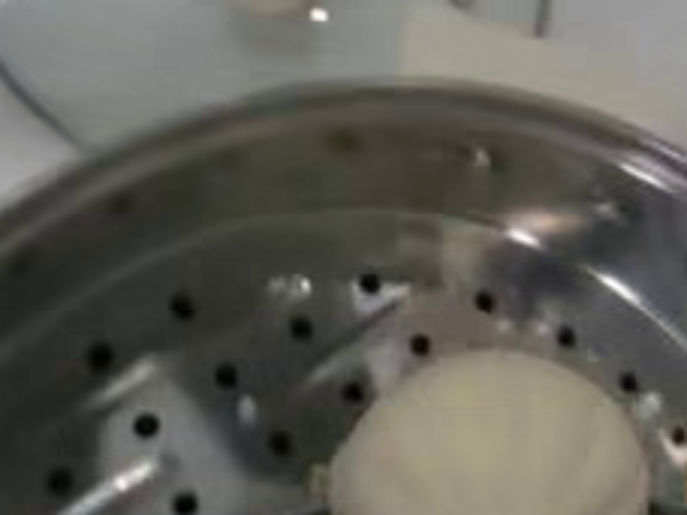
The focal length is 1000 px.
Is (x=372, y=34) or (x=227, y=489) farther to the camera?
(x=372, y=34)

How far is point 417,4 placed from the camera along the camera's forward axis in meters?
0.49

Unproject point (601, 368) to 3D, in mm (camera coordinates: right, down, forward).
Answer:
(79, 34, 297)

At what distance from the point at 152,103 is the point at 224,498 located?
0.775 ft

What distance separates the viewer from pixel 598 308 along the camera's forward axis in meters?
0.30

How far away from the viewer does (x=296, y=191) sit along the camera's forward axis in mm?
279

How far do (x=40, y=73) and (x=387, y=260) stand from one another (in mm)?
228

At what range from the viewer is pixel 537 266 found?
0.30m

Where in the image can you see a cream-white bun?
(480, 495)

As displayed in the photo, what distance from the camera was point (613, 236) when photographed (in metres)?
0.28

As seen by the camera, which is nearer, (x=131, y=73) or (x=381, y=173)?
(x=381, y=173)

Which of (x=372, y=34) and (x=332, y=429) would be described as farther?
(x=372, y=34)

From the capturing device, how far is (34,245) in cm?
23.6

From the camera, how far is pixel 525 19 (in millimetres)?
502

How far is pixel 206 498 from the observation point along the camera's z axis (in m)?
0.27

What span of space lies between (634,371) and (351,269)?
92mm

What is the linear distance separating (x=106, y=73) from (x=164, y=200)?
0.22 meters

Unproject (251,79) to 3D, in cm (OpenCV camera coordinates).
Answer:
(-4.1, -8.1, 46.8)
